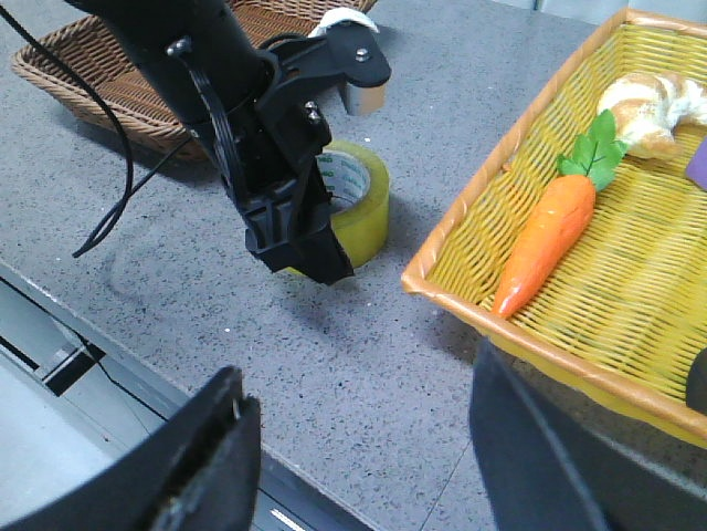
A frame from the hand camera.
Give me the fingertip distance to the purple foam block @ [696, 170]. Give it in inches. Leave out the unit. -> 17.1
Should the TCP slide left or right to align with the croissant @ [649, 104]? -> right
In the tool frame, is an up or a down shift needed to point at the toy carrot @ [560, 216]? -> down
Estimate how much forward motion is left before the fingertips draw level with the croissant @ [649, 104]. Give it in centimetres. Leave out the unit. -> 35.8
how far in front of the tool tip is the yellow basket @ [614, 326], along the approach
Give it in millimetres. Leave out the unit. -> 225
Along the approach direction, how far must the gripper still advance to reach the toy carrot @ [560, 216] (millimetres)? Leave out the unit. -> 274
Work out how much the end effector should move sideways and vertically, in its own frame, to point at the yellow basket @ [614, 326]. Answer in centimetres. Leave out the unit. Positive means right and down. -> [17.0, 10.2]
